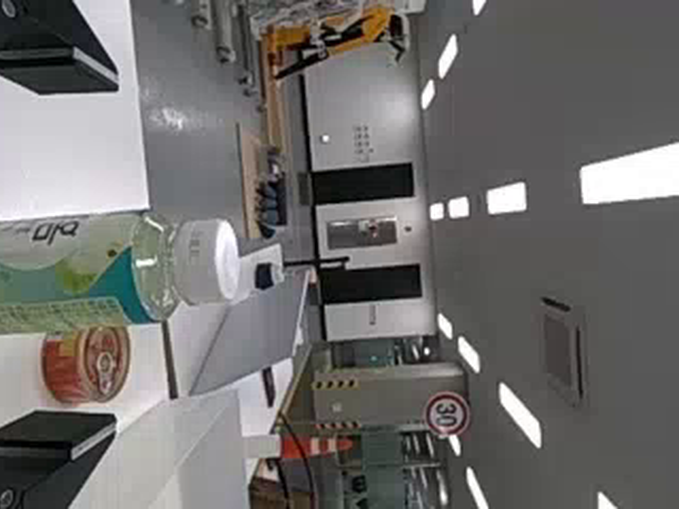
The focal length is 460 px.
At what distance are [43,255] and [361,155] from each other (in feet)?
26.003

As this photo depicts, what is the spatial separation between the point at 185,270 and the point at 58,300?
5.4cm

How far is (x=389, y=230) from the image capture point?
317.72 inches

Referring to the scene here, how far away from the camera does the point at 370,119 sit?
7.923 metres

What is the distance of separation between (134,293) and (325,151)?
302.03 inches

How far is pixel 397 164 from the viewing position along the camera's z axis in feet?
26.611

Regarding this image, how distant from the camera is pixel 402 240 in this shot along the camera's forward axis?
8.142 m

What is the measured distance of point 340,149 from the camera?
774.9 centimetres

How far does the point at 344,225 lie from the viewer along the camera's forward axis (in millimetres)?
7843

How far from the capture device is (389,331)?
26.566ft

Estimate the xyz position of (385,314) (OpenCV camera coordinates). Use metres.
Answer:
(0.796, 1.057, 8.066)

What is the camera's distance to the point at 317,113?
7.594m

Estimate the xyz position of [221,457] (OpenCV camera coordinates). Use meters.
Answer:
(-0.146, 0.251, 0.566)

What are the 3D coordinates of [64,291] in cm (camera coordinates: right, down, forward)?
(-11.7, 1.6, 19.3)

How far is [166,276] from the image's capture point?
0.686ft
